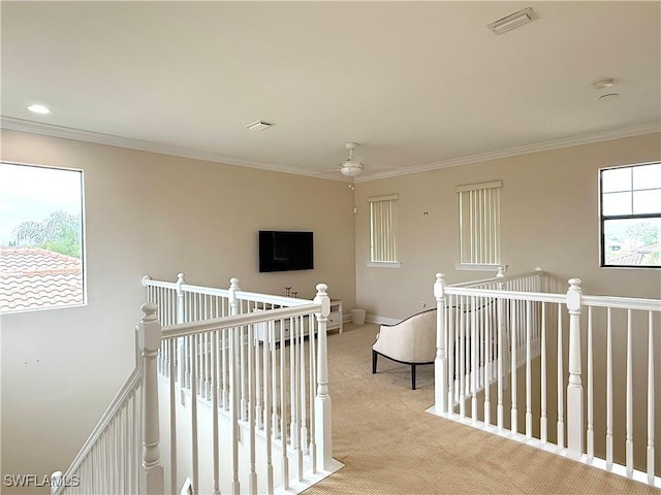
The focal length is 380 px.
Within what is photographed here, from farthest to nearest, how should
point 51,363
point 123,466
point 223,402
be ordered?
point 51,363 → point 223,402 → point 123,466

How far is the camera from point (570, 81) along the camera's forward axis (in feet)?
9.68

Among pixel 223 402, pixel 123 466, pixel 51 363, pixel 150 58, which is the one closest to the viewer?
pixel 123 466

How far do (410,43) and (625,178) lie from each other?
3.62 meters

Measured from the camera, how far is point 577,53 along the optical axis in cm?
250

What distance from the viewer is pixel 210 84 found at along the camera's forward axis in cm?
290

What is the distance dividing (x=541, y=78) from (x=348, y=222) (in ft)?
14.6

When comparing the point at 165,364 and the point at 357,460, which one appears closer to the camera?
the point at 357,460

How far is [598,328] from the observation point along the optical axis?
4496 mm

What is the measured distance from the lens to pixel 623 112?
3697mm

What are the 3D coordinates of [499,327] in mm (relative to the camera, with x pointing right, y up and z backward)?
(1340, -635, -2980)

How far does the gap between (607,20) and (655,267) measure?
3227 millimetres

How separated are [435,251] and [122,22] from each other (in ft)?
16.5

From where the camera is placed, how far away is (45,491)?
12.3 ft

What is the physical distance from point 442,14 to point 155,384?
2.38 m

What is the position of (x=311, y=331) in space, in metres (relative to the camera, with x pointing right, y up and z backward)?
(-0.13, -0.56, -2.48)

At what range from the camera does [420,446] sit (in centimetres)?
272

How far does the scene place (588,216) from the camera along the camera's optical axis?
180 inches

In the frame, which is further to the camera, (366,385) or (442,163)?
(442,163)

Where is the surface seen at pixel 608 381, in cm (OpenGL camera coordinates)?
(180, -86, -243)

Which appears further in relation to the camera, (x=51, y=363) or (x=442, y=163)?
(x=442, y=163)

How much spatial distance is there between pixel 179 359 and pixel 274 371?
74.0 inches

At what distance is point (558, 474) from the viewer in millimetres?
2324
